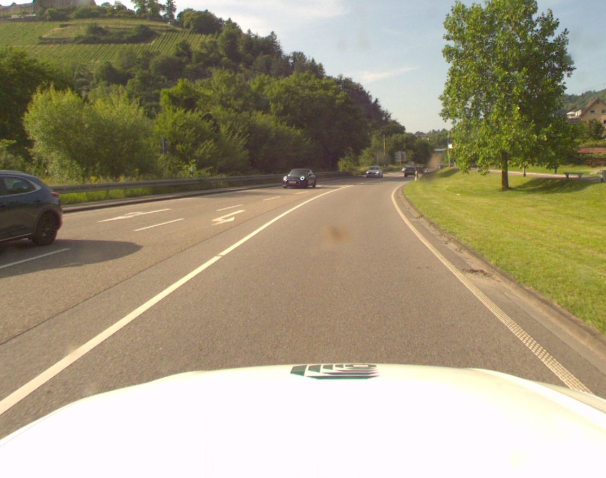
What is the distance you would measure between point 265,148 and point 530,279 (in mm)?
39778

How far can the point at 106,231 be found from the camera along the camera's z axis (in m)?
12.9

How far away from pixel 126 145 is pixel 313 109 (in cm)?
3614

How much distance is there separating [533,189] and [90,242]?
25.2 meters

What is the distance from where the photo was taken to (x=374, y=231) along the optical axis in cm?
1233

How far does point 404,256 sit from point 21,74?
66302mm

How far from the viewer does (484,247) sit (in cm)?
899

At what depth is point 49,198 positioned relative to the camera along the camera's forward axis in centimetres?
1079

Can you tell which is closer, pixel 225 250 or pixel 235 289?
pixel 235 289

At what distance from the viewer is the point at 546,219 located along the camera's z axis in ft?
47.7

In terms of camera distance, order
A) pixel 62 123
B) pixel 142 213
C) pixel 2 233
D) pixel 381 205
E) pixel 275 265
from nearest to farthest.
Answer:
pixel 275 265, pixel 2 233, pixel 142 213, pixel 381 205, pixel 62 123

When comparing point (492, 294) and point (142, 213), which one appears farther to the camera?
point (142, 213)

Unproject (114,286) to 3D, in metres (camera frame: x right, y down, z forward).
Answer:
(-2.39, 0.57, 6.98)

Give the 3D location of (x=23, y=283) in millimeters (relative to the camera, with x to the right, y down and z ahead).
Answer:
(-3647, 545, 7192)

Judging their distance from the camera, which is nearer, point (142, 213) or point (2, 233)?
point (2, 233)

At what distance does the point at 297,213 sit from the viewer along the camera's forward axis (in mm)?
17812

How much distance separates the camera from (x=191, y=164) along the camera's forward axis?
3472 centimetres

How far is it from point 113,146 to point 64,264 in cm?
2346

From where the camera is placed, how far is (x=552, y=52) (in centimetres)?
2696

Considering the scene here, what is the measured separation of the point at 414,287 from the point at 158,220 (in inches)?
414

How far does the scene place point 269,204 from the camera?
21682 millimetres

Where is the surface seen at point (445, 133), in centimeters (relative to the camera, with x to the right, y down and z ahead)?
(883, -644, 3158)

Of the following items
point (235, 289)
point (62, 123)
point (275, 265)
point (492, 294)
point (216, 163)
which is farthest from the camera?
point (216, 163)
